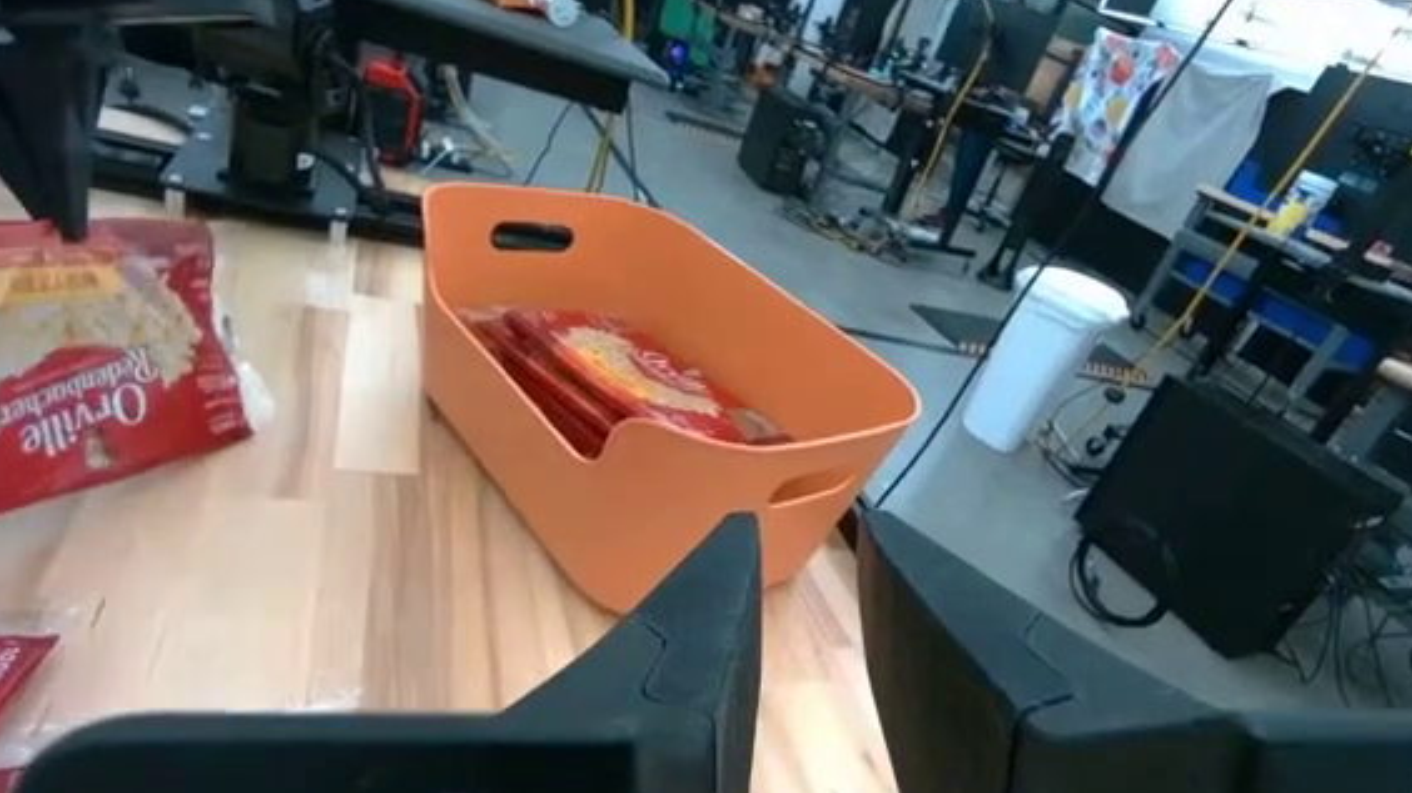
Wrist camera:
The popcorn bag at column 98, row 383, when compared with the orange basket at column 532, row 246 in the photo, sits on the left.
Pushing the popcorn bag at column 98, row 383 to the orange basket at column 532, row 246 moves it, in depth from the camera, farther
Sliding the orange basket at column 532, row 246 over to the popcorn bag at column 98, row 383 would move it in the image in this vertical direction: down.
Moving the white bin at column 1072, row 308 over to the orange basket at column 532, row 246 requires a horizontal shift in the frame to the left.
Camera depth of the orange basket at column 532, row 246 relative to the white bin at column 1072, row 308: closer.
